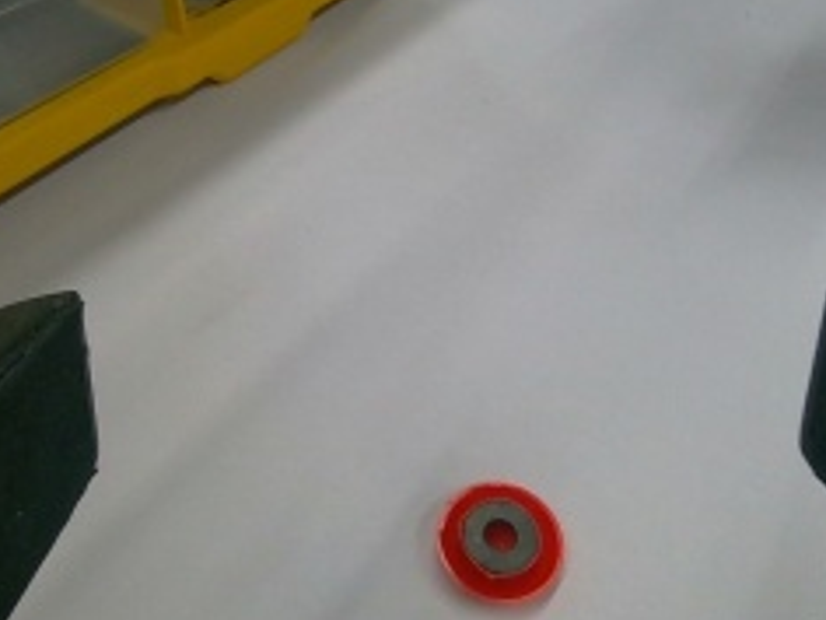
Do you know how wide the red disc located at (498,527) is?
roughly 2.8 cm

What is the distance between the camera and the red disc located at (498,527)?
The red disc located at (498,527) sits about 17.9 cm away.

